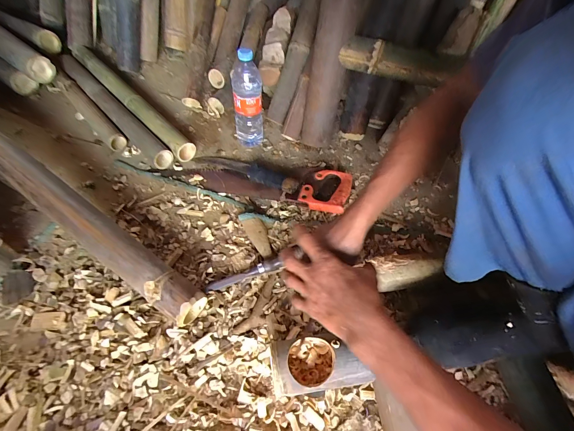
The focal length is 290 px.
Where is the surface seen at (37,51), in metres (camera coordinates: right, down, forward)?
(-0.720, -0.472, 0.830)

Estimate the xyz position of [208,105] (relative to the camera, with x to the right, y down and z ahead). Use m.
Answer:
(-0.232, -0.323, 0.847)

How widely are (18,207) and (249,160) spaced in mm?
545

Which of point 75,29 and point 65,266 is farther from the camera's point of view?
point 75,29

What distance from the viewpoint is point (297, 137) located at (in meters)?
0.776

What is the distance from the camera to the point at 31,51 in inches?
31.73

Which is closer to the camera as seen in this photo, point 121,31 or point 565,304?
point 565,304

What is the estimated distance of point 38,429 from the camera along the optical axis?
42.4 centimetres

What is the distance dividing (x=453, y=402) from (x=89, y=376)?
529 millimetres

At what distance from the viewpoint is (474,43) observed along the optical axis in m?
0.615

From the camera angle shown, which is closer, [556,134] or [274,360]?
[556,134]

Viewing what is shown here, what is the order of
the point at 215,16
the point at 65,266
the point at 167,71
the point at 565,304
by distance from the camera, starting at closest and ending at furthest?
the point at 565,304, the point at 65,266, the point at 215,16, the point at 167,71

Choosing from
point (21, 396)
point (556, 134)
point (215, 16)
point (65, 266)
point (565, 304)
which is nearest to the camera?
point (556, 134)

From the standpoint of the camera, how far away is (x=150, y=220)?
2.117 feet

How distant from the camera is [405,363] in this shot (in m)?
0.276

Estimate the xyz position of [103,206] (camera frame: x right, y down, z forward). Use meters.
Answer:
(-0.425, -0.020, 0.665)

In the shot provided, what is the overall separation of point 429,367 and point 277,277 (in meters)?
0.333

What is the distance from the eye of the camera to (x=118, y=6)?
877 mm

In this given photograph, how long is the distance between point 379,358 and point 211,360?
1.017 feet

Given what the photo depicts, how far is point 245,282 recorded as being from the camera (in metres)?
0.563

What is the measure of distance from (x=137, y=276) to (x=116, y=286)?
9.5 centimetres

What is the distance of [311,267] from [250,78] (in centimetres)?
48.2

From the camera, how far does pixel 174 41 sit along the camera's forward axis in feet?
3.314
